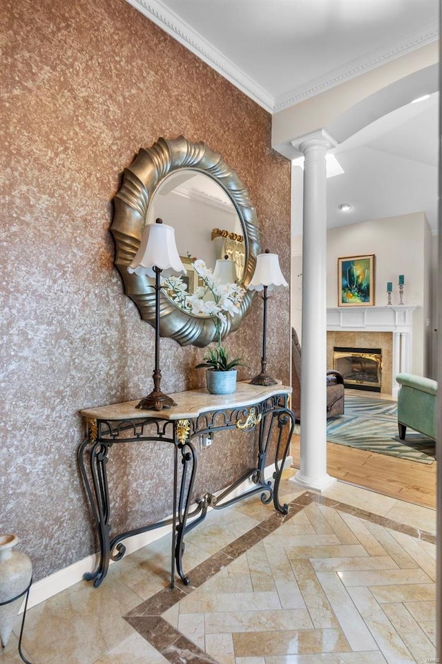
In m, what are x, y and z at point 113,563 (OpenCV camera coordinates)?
(-0.56, 1.21, 1.96)

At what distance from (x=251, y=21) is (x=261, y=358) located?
2.17 metres

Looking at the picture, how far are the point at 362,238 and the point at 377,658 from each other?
6826mm

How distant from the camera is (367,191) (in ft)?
20.2

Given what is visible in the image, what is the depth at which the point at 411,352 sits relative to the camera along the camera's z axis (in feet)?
21.8

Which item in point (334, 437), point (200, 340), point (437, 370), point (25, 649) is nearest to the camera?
point (437, 370)

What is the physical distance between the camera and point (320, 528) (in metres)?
2.30

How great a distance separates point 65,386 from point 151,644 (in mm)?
1108

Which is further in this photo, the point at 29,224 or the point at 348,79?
the point at 348,79

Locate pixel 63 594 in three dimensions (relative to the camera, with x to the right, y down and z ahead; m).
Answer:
(-0.73, 1.21, 1.73)

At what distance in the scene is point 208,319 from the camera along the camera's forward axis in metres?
2.42

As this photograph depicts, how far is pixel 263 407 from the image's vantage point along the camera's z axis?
7.66ft

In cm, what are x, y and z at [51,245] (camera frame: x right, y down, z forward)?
(-78, -40, 171)

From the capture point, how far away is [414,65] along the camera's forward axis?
92.7 inches

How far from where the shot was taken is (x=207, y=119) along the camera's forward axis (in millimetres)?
2516

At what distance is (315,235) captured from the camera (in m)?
2.91

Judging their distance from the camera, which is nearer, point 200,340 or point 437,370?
point 437,370

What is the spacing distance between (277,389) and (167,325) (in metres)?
0.80

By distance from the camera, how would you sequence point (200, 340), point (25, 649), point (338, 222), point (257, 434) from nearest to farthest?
point (25, 649), point (200, 340), point (257, 434), point (338, 222)

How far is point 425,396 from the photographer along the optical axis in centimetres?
377

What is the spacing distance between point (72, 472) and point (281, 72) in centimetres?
292

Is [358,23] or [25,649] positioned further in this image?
[358,23]

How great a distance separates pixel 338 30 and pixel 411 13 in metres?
0.41
